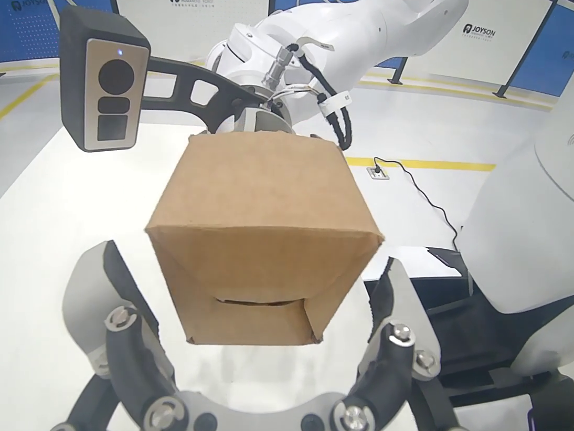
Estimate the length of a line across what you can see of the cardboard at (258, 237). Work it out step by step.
True size: about 8.0 cm
Edge pixels: (149, 237), (382, 239)
Size in pixels = sqrt((382 - 149)^2 + (239 - 237)^2) = 233 px
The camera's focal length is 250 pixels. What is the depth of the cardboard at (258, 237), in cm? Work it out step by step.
Depth = focal length * true size / size in pixels = 250 * 8.0 / 233 = 8.6 cm
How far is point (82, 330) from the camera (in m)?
0.081
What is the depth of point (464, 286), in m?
0.676
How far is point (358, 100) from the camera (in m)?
2.383
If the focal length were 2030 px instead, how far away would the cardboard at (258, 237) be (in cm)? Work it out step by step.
Depth = focal length * true size / size in pixels = 2030 * 8.0 / 233 = 69.7 cm
